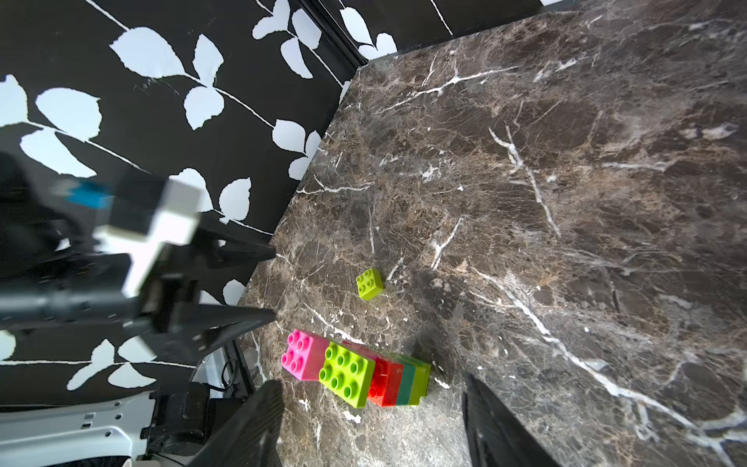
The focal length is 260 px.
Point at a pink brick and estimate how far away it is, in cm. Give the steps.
Pixel: (302, 359)
Endpoints: (287, 350), (324, 362)
Size in the image = sqrt((324 - 287)^2 + (362 - 350)^2) = 39 px
Actual size ≈ 3.5 cm
Depth = focal length * actual size / size in the image = 260 * 3.5 / 39 = 23.3 cm
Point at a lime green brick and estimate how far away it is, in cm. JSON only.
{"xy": [346, 373], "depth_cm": 20.5}
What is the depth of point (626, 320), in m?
0.203
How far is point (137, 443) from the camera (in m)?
0.357
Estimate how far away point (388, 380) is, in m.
0.213
